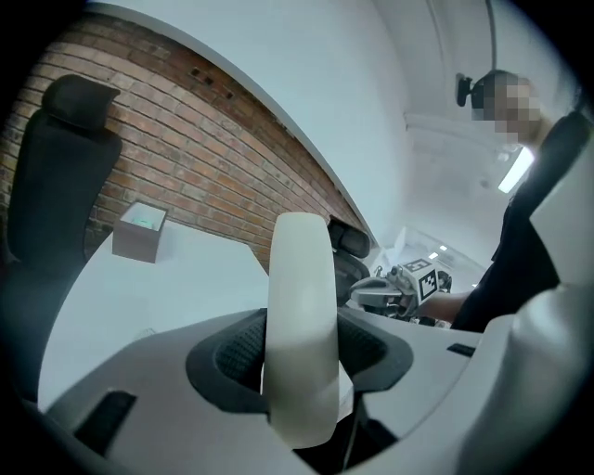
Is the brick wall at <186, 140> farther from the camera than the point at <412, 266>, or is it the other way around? the brick wall at <186, 140>
